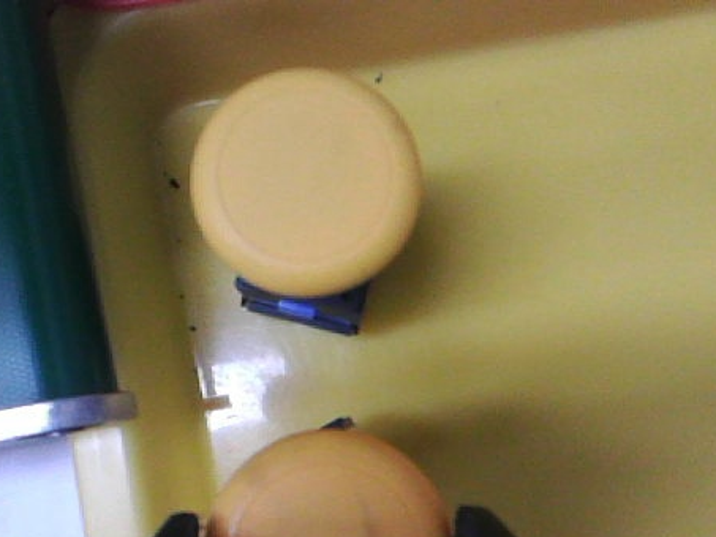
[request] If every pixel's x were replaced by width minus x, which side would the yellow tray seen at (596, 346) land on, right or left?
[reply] Left.
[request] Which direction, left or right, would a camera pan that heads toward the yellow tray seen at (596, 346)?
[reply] Right.
